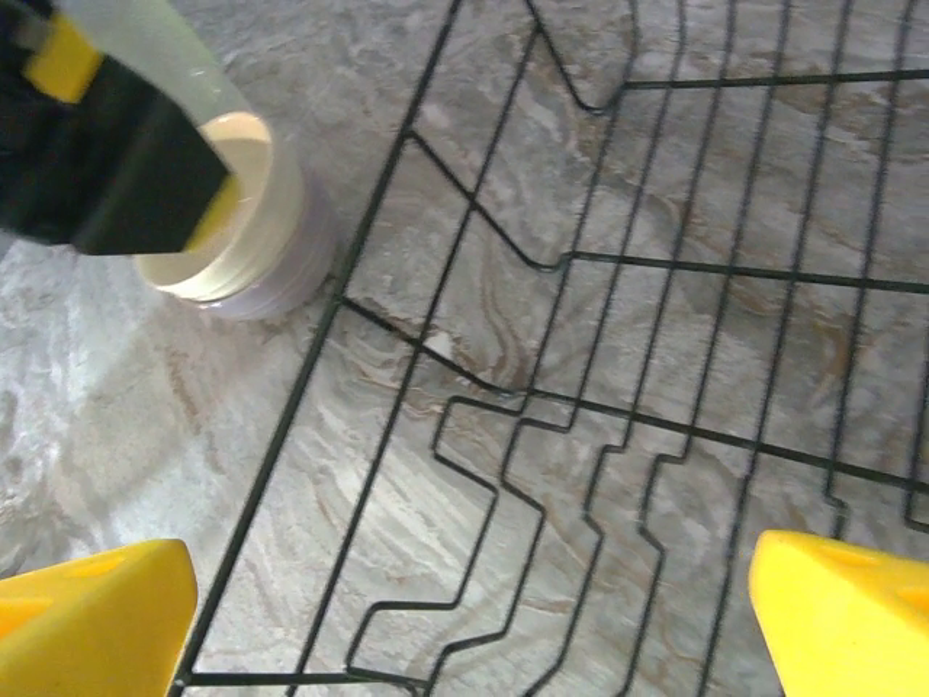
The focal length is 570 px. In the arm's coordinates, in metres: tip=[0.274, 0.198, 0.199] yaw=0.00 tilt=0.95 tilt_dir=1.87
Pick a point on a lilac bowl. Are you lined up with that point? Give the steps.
Lilac bowl: at (288, 269)
Going straight down, the gripper lands at: (632, 595)
Offset right in the picture ≈ -0.161 m
Offset up in the picture ≈ 0.177 m
Picture right, in the arm's axes = (cos(yaw), sin(yaw)) = (cos(0.00), sin(0.00)) = (1.000, 0.000)
Picture up, in the arm's axes = (-sin(yaw), cos(yaw)) = (0.000, 1.000)
Move = offset right × picture right + offset up × picture up = -0.161 × (1.000, 0.000) + 0.177 × (0.000, 1.000) = (-0.161, 0.177) m
New position = tip + move = (0.274, 0.198) + (-0.161, 0.177) = (0.113, 0.375) m
Length of the move = √((-0.161)² + 0.177²) = 0.239 m
Lined up (within 0.02 m)? 0.239 ≥ 0.02, so no
